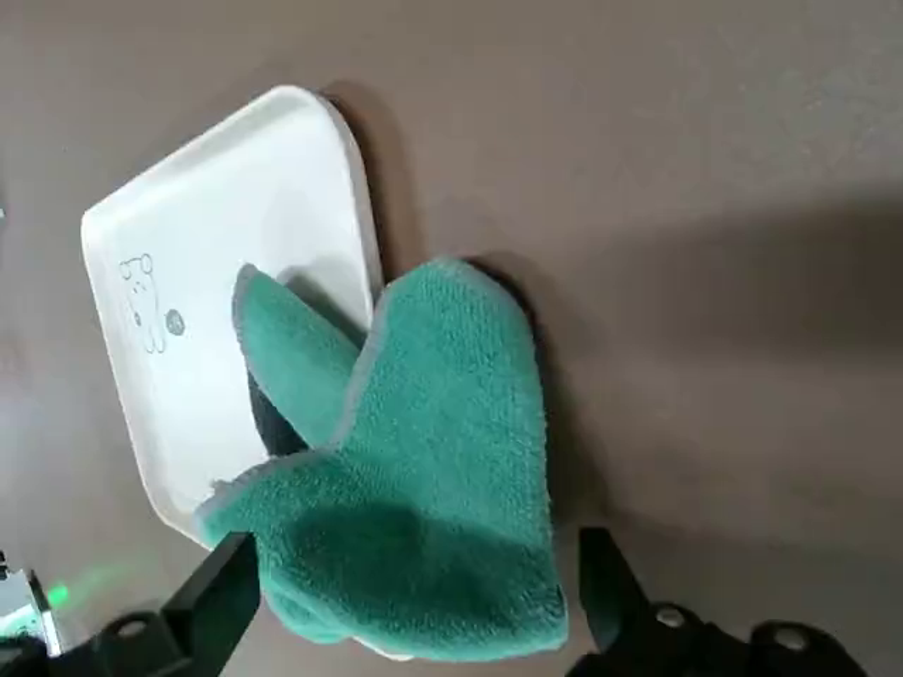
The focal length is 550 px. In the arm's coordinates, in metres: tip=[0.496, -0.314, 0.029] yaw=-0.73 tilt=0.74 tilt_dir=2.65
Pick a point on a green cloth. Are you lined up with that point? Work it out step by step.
Green cloth: at (404, 466)
Where the gripper would land if lowered straight down: (423, 532)
Error right in the picture ≈ -0.007 m
Error up in the picture ≈ 0.019 m
Picture right, in the arm's axes = (cos(yaw), sin(yaw)) = (cos(-0.73), sin(-0.73)) = (0.745, -0.667)
Picture up, in the arm's axes = (-sin(yaw), cos(yaw)) = (0.667, 0.745)
Move = error right · picture right + error up · picture up = -0.007 · (0.745, -0.667) + 0.019 · (0.667, 0.745) = (0.007, 0.019) m
Goal = tip + move = (0.496, -0.314) + (0.007, 0.019) = (0.503, -0.295) m
Distance to move = √(0.007² + 0.019²) = 0.02025 m
Lined up (within 0.02 m)? 0.02025 ≥ 0.02, so no
